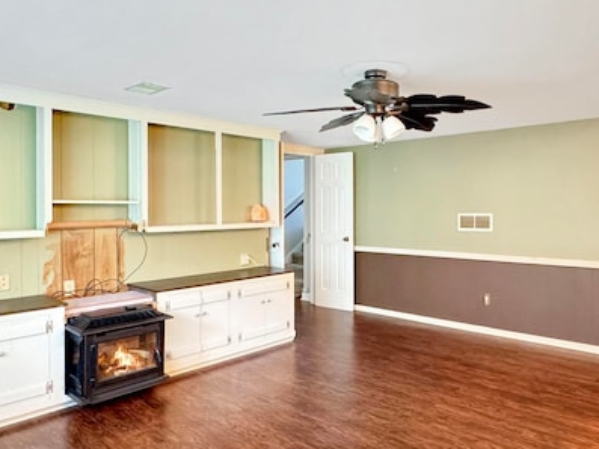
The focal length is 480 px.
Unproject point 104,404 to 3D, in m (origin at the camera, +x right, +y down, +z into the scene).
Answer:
(-1.48, 1.38, 3.91)

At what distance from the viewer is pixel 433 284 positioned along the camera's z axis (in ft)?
19.8

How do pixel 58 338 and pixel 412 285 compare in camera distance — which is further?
pixel 412 285

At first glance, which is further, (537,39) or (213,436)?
(213,436)

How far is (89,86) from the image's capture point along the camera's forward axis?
149 inches

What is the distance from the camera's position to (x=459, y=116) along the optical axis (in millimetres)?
4706

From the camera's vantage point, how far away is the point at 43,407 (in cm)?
375

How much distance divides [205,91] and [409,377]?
9.86 feet

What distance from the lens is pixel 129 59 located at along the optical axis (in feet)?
10.2

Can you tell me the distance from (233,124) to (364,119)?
7.55 ft

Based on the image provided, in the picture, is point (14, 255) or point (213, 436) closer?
point (213, 436)

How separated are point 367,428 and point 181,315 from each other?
205 centimetres

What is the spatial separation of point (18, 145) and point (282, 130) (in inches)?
107

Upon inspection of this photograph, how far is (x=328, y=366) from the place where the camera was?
15.1 ft

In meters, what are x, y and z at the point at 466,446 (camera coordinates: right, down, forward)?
(1.07, 1.41, 3.02)

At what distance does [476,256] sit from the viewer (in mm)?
5649

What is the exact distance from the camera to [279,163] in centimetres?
575

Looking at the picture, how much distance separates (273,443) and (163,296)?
178 cm

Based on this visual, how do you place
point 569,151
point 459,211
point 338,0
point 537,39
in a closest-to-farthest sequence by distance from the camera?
point 338,0
point 537,39
point 569,151
point 459,211

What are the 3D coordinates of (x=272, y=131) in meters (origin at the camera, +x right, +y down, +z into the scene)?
(-0.30, -1.10, 5.66)

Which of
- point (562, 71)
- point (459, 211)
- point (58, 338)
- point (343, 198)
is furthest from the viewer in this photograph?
point (343, 198)

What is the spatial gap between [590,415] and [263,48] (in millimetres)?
3412

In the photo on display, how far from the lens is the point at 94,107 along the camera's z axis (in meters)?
4.23
